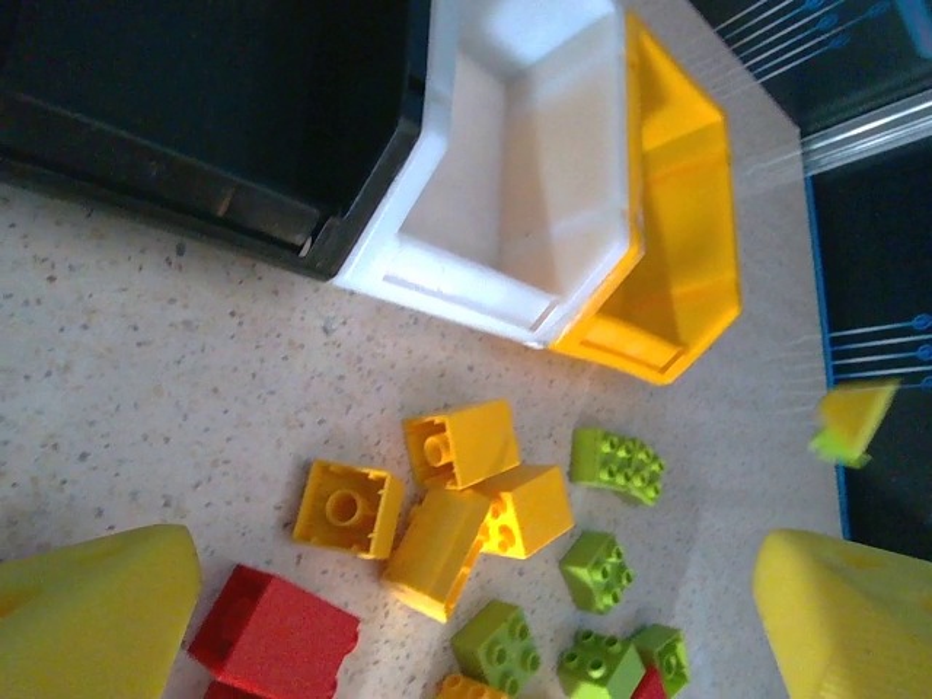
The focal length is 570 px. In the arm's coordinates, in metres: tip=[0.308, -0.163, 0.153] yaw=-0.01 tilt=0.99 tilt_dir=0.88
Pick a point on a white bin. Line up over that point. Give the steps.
White bin: at (439, 278)
Where the gripper would land: (191, 517)
Gap right in the picture ≈ 0.074 m
Gap up in the picture ≈ 0.095 m
Picture right, in the arm's axes = (cos(yaw), sin(yaw)) = (cos(-0.01), sin(-0.01)) = (1.000, -0.010)
Picture up, in the arm's axes = (-sin(yaw), cos(yaw)) = (0.010, 1.000)
Move = gap right × picture right + gap up × picture up = 0.074 × (1.000, -0.010) + 0.095 × (0.010, 1.000) = (0.075, 0.094) m
Goal = tip + move = (0.308, -0.163) + (0.075, 0.094) = (0.383, -0.069) m
Distance to move = √(0.075² + 0.094²) = 0.120 m
Already lined up (within 0.02 m)? 0.120 ≥ 0.02, so no
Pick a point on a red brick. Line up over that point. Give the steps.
Red brick: at (274, 641)
Where the gripper would land: (191, 517)
Gap right in the picture ≈ 0.019 m
Gap up in the picture ≈ -0.037 m
Picture right, in the arm's axes = (cos(yaw), sin(yaw)) = (cos(-0.01), sin(-0.01)) = (1.000, -0.010)
Picture up, in the arm's axes = (-sin(yaw), cos(yaw)) = (0.010, 1.000)
Move = gap right × picture right + gap up × picture up = 0.019 × (1.000, -0.010) + (-0.037) × (0.010, 1.000) = (0.019, -0.037) m
Goal = tip + move = (0.308, -0.163) + (0.019, -0.037) = (0.327, -0.200) m
Distance to move = √(0.019² + (-0.037)²) = 0.042 m
Already lined up (within 0.02 m)? 0.042 ≥ 0.02, so no
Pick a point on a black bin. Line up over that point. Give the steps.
Black bin: at (219, 204)
Where the gripper would land: (191, 517)
Gap right in the picture ≈ -0.014 m, after correcting for the viewing angle (in raw pixels, the point is right of the landing spot)
Gap up in the picture ≈ 0.099 m
Picture right, in the arm's axes = (cos(yaw), sin(yaw)) = (cos(-0.01), sin(-0.01)) = (1.000, -0.010)
Picture up, in the arm's axes = (-sin(yaw), cos(yaw)) = (0.010, 1.000)
Move = gap right × picture right + gap up × picture up = -0.014 × (1.000, -0.010) + 0.099 × (0.010, 1.000) = (-0.013, 0.099) m
Goal = tip + move = (0.308, -0.163) + (-0.013, 0.099) = (0.295, -0.064) m
Distance to move = √((-0.013)² + 0.099²) = 0.100 m
Already lined up (within 0.02 m)? 0.100 ≥ 0.02, so no
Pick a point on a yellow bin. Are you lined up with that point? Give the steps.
Yellow bin: at (677, 219)
Where the gripper would land: (191, 517)
Gap right in the picture ≈ 0.270 m
Gap up in the picture ≈ 0.184 m
Picture right, in the arm's axes = (cos(yaw), sin(yaw)) = (cos(-0.01), sin(-0.01)) = (1.000, -0.010)
Picture up, in the arm's axes = (-sin(yaw), cos(yaw)) = (0.010, 1.000)
Move = gap right × picture right + gap up × picture up = 0.270 × (1.000, -0.010) + 0.184 × (0.010, 1.000) = (0.272, 0.181) m
Goal = tip + move = (0.308, -0.163) + (0.272, 0.181) = (0.580, 0.018) m
Distance to move = √(0.272² + 0.181²) = 0.327 m
Lined up (within 0.02 m)? 0.327 ≥ 0.02, so no
